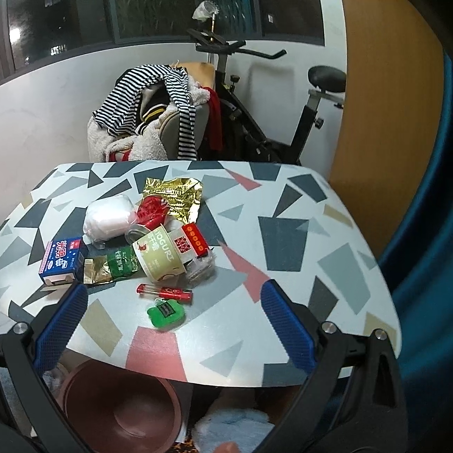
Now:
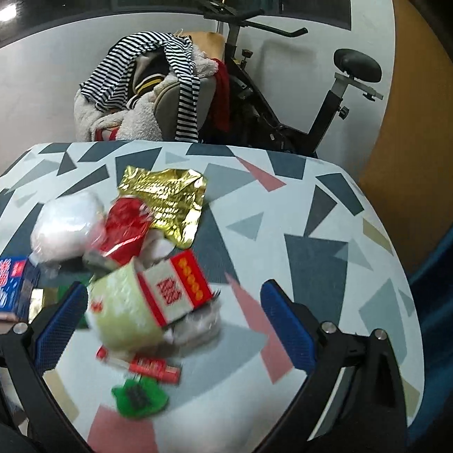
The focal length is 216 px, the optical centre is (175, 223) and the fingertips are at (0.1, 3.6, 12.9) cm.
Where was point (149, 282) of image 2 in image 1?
[170, 239]
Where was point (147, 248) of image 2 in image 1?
[167, 225]
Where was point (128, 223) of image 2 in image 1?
[153, 211]
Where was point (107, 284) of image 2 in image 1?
[147, 236]
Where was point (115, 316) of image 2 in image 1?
[154, 250]
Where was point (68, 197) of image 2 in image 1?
[109, 198]
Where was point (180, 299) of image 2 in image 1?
[189, 250]
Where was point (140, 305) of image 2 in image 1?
[168, 244]
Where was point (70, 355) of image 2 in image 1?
[115, 296]
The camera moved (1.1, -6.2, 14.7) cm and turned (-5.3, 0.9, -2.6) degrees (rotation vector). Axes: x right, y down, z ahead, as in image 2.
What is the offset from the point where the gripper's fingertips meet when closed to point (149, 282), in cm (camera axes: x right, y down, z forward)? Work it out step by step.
Match in image 1: (170, 239)
Lens distortion: small
With the camera's turn undone = (170, 239) rotated by (5.3, -0.9, 2.6) degrees = (166, 219)
Shift in y = 219 - 282 = -63 px
Pixels from centre = 219 - 223 = -4 px
Depth = (focal length * move down - pixels from centre * move ahead) / shift = (216 * (-6.2) - (-4) * 14.7) / (-63) = (-1339.2 - (-58.8)) / (-63) = -1280.4 / (-63) = 20.3 cm
Right of the camera: about -2.5 cm
Down from the camera: about 5.7 cm
From the fingertips = (right, down, depth) - fingertips = (-2.5, 5.7, 20.3) - (0.1, 3.6, 12.9) = (-2.6, 2.1, 7.4) cm
If I closed now, would that point be between the fingertips? no
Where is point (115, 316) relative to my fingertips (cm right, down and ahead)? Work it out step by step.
Match in image 1: (154, 250)
Lens distortion: too large to triangulate
Depth: about 14.9 cm
Right of the camera: about -4.6 cm
Down from the camera: about 7.1 cm
From the fingertips = (right, down, depth) - fingertips = (-4.6, 7.1, 14.9) - (0.1, 3.6, 12.9) = (-4.7, 3.5, 2.0) cm
If I closed now, would that point be between the fingertips? no
